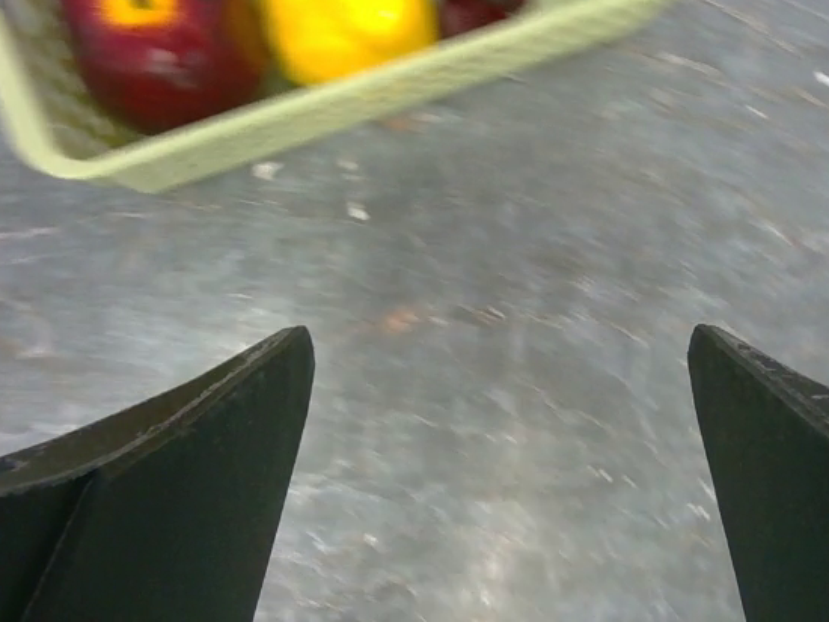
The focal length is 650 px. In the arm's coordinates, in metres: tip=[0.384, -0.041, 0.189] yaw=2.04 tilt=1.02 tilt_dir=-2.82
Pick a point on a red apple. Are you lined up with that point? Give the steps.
Red apple: at (156, 27)
Going straight down, the gripper lands at: (422, 343)
Offset right in the picture ~ -0.102 m
Offset up in the picture ~ 0.110 m
Picture right, in the arm's axes = (cos(yaw), sin(yaw)) = (cos(2.04), sin(2.04)) = (-0.452, 0.892)
Picture up, in the arm's axes = (-sin(yaw), cos(yaw)) = (-0.892, -0.452)
Move = offset right * picture right + offset up * picture up = -0.102 * (-0.452, 0.892) + 0.110 * (-0.892, -0.452) = (-0.052, -0.141) m
New position = tip + move = (0.384, -0.041) + (-0.052, -0.141) = (0.332, -0.182) m
Length of the move = sqrt((-0.052)**2 + (-0.141)**2) = 0.150 m
Lined up (within 0.02 m)? 0.150 >= 0.02, so no
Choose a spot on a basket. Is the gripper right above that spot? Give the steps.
Basket: at (359, 95)
Going straight down, the gripper lands at: (422, 343)
Offset right in the picture ~ -0.033 m
Offset up in the picture ~ 0.095 m
Picture right, in the arm's axes = (cos(yaw), sin(yaw)) = (cos(2.04), sin(2.04)) = (-0.452, 0.892)
Picture up, in the arm's axes = (-sin(yaw), cos(yaw)) = (-0.892, -0.452)
Move = offset right * picture right + offset up * picture up = -0.033 * (-0.452, 0.892) + 0.095 * (-0.892, -0.452) = (-0.070, -0.072) m
New position = tip + move = (0.384, -0.041) + (-0.070, -0.072) = (0.314, -0.113) m
Length of the move = sqrt((-0.070)**2 + (-0.072)**2) = 0.100 m
Lined up (within 0.02 m)? 0.100 >= 0.02, so no
